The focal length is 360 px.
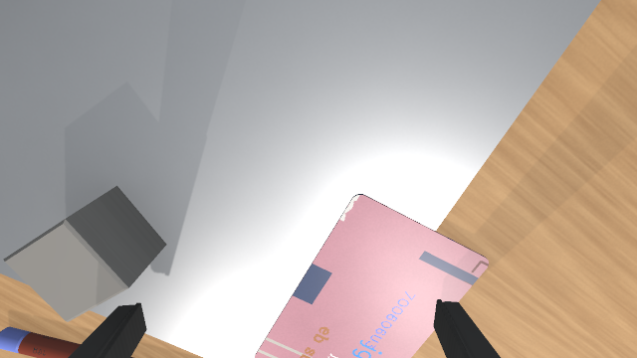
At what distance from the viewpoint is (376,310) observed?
135 mm

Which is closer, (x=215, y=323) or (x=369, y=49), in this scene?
(x=369, y=49)

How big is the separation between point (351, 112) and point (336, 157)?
0.59 inches

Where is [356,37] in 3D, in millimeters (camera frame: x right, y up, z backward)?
(11, 40, -103)

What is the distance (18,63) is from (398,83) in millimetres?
117

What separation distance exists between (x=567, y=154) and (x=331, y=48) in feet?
0.266

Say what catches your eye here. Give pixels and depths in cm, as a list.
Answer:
- cube [89,255]: 10.3 cm
- card [372,287]: 13.2 cm

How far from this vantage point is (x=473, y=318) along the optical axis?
0.138m

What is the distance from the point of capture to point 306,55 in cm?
10.6

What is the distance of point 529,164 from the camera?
0.116m

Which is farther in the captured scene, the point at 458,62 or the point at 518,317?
the point at 518,317

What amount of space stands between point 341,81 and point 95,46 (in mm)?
75

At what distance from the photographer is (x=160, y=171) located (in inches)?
4.78

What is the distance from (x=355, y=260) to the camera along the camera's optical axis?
12.8 cm

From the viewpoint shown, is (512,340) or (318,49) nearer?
(318,49)

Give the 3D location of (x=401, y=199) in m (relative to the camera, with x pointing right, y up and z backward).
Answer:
(0.028, -0.007, -0.120)

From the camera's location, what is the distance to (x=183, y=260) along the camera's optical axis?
0.134m

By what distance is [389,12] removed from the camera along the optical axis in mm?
100
